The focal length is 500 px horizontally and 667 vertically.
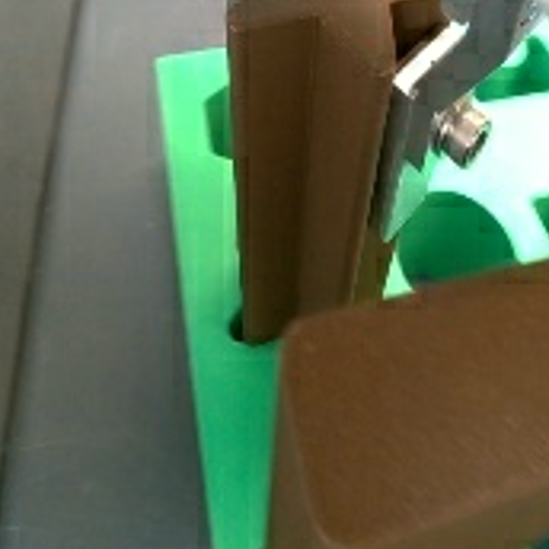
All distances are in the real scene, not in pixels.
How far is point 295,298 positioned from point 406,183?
61 mm

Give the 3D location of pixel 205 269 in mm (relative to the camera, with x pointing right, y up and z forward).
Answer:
(-27, 2, 197)

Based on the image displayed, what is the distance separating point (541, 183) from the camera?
0.23 m

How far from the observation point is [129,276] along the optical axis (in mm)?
255

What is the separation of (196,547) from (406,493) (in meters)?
0.16

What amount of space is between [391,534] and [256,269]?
11.9cm

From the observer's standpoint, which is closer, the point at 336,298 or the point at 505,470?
the point at 505,470

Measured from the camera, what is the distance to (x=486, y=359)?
6.9cm

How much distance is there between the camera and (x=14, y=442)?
21.6 centimetres

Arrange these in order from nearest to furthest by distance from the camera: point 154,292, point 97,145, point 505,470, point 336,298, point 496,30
point 505,470
point 496,30
point 336,298
point 154,292
point 97,145

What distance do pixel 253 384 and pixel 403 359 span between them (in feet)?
0.37

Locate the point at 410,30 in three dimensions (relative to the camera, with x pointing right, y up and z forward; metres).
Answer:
(0.035, 0.047, 0.125)

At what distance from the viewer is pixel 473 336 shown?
0.07 meters

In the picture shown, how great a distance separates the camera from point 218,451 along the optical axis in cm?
16.6

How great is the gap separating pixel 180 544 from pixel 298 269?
9.6cm

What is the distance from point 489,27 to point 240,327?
0.12m

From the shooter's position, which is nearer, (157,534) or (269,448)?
(269,448)

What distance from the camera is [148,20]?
35.1cm

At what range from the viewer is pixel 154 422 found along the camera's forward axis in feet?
0.73

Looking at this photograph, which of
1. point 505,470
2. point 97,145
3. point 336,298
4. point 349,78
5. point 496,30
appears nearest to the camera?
point 505,470

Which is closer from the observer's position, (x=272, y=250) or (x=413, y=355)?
(x=413, y=355)

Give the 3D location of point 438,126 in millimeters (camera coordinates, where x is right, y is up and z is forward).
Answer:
(39, 26, 115)

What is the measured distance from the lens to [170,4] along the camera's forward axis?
361mm
